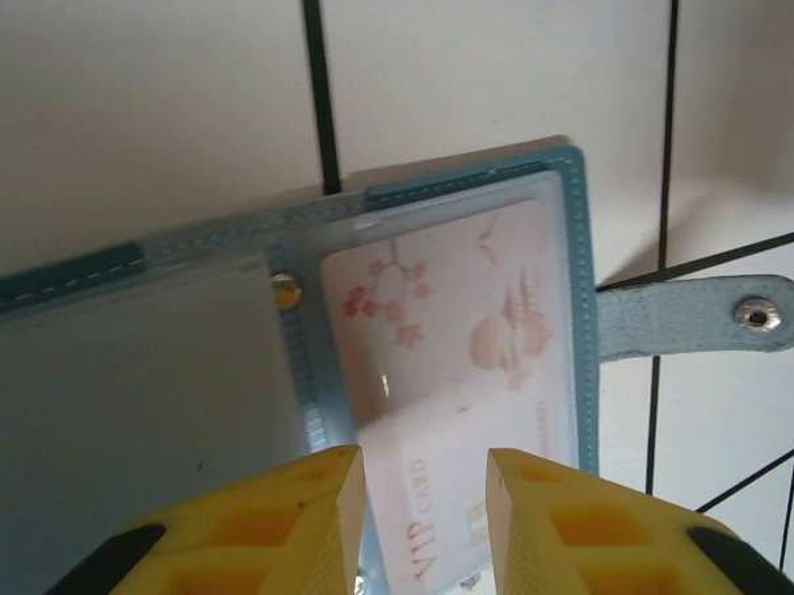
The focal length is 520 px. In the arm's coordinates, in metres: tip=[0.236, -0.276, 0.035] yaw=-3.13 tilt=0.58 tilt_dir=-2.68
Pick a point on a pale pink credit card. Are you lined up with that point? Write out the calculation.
Pale pink credit card: at (450, 315)
Going straight down, the gripper lands at: (382, 431)
Gap right in the picture ≈ 0.016 m
Gap up in the picture ≈ 0.023 m
Picture right, in the arm's axes = (cos(yaw), sin(yaw)) = (cos(-3.13), sin(-3.13)) = (-1.000, -0.012)
Picture up, in the arm's axes = (-sin(yaw), cos(yaw)) = (0.012, -1.000)
Move = gap right × picture right + gap up × picture up = 0.016 × (-1.000, -0.012) + 0.023 × (0.012, -1.000) = (-0.016, -0.023) m
Goal = tip + move = (0.236, -0.276) + (-0.016, -0.023) = (0.220, -0.299) m
Distance to move = √((-0.016)² + (-0.023)²) = 0.028 m
Lined up (within 0.02 m)? 0.028 ≥ 0.02, so no
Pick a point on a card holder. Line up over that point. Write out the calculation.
Card holder: at (181, 359)
Going straight down, the gripper lands at: (382, 431)
Gap right in the picture ≈ -0.036 m
Gap up in the picture ≈ 0.020 m
Picture right, in the arm's axes = (cos(yaw), sin(yaw)) = (cos(-3.13), sin(-3.13)) = (-1.000, -0.012)
Picture up, in the arm's axes = (-sin(yaw), cos(yaw)) = (0.012, -1.000)
Move = gap right × picture right + gap up × picture up = -0.036 × (-1.000, -0.012) + 0.020 × (0.012, -1.000) = (0.036, -0.020) m
Goal = tip + move = (0.236, -0.276) + (0.036, -0.020) = (0.272, -0.296) m
Distance to move = √(0.036² + (-0.020)²) = 0.041 m
Lined up before the move (within 0.02 m)? 0.041 ≥ 0.02, so no
